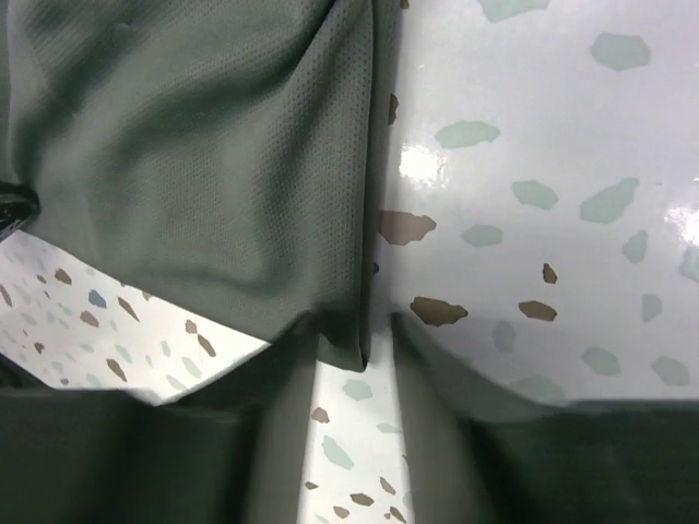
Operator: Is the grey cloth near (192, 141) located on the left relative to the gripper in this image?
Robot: yes
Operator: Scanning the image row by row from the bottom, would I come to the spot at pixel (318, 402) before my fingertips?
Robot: yes
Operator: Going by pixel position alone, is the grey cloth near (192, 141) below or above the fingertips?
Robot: above
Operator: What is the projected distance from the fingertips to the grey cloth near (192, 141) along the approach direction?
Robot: around 0.054 m
